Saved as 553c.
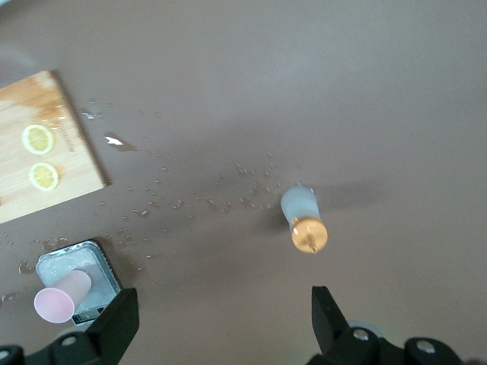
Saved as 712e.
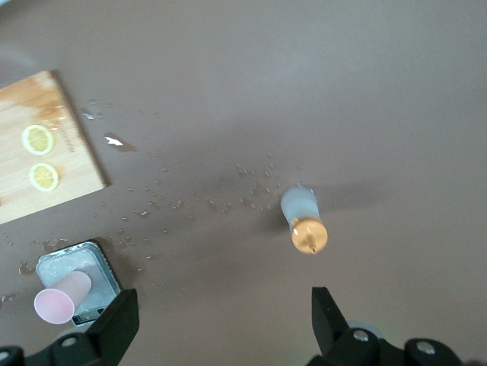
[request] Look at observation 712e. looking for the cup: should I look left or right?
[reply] Left.
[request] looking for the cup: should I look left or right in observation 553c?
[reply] Left.
